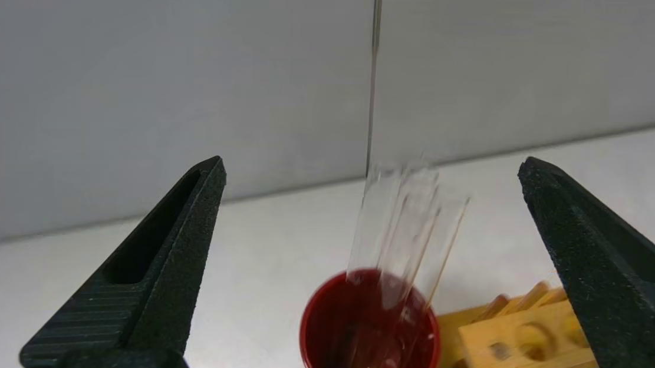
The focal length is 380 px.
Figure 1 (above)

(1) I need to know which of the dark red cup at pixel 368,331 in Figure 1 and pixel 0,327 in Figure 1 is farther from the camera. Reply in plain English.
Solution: Pixel 0,327 in Figure 1 is the farther one.
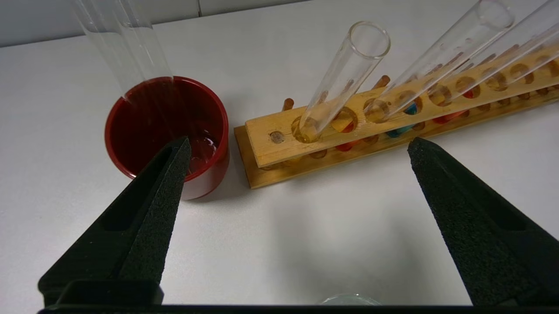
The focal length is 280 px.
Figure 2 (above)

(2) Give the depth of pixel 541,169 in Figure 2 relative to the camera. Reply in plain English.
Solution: Around 0.318 meters.
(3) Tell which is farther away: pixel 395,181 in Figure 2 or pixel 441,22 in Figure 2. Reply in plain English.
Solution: pixel 441,22 in Figure 2
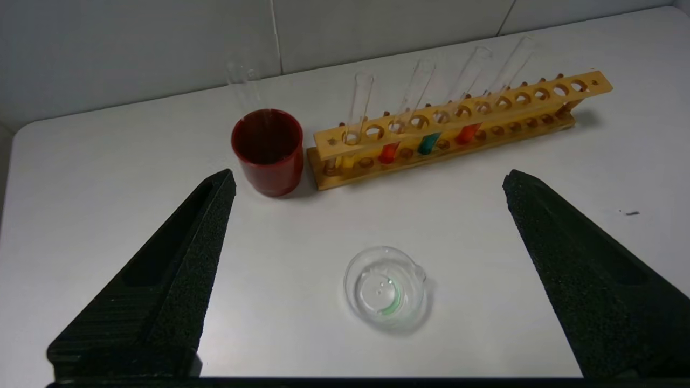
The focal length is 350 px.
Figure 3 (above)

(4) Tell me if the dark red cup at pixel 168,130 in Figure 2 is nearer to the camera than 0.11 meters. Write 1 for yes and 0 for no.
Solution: 0
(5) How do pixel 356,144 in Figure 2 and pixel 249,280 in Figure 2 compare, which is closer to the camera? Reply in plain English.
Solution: Pixel 249,280 in Figure 2 is closer to the camera.
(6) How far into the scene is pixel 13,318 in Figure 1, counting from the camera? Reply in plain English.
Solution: I'd say 0.336 meters.
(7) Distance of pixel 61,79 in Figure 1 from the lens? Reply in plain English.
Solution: Depth: 0.261 meters.
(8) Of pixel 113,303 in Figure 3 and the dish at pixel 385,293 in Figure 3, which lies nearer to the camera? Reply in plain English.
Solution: Pretty sure it's pixel 113,303 in Figure 3.
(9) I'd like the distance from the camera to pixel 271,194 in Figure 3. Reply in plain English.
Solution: 0.455 meters.
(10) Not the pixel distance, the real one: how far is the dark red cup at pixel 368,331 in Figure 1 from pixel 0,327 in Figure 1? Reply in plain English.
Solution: My estimate is 0.314 meters.
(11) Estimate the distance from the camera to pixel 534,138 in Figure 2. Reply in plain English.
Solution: Looks like 0.331 meters.
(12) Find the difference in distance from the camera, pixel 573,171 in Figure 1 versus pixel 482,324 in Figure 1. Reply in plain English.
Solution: Around 0.174 meters deeper.
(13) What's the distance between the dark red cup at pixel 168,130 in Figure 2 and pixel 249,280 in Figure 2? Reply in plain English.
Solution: About 0.149 meters, straight-line.
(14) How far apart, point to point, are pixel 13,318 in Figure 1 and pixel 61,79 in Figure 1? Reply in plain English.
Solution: I get 0.221 meters.
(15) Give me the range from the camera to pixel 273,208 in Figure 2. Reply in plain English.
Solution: About 0.271 meters.
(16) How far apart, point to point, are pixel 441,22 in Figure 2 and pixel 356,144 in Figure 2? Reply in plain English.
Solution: About 0.236 meters, straight-line.
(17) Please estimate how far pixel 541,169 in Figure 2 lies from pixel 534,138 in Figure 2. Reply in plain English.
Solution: Around 0.039 meters, point to point.
